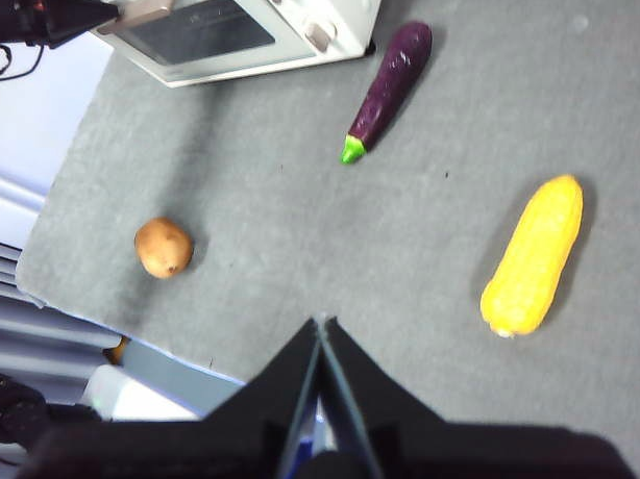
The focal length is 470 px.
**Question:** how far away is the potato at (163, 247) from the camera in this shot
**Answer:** Approximately 576 mm.

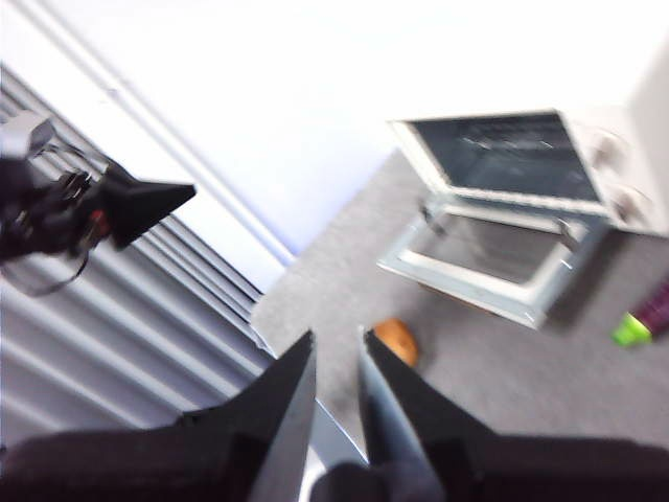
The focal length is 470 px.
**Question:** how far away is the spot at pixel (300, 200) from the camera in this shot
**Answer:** Approximately 1703 mm.

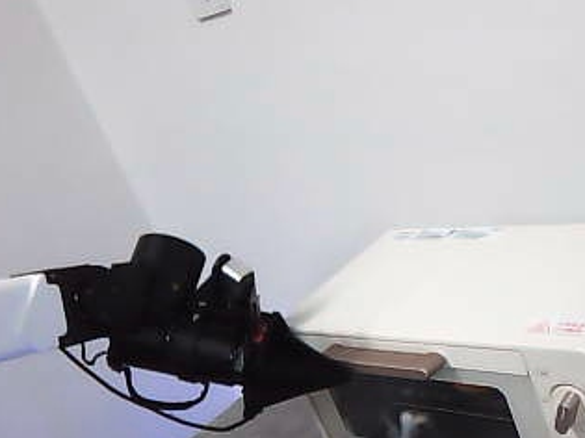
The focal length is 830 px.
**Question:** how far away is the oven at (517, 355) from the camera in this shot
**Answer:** Approximately 627 mm.

